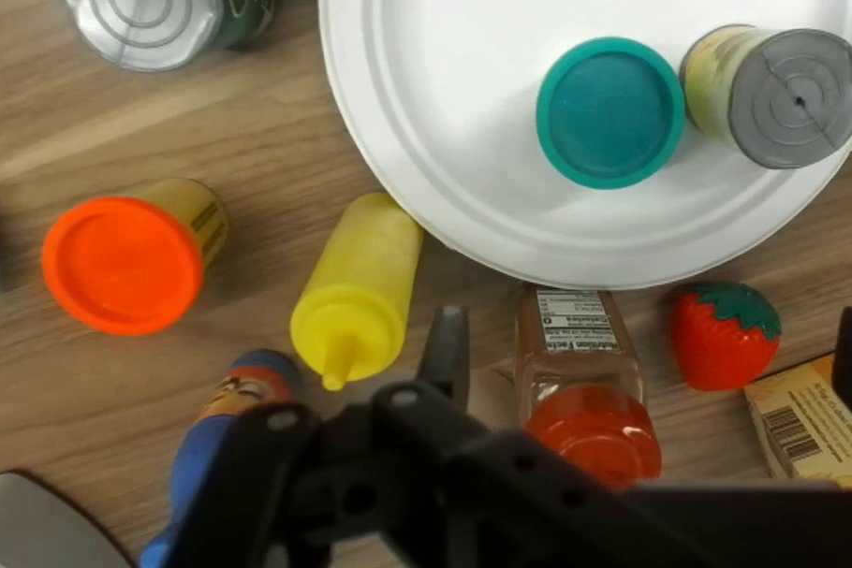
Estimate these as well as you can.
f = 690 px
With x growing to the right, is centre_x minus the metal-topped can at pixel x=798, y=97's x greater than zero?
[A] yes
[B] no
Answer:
[B] no
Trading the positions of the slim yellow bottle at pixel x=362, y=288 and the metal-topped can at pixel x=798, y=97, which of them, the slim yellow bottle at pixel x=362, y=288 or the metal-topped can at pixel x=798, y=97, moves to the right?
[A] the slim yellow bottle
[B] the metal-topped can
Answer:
[A] the slim yellow bottle
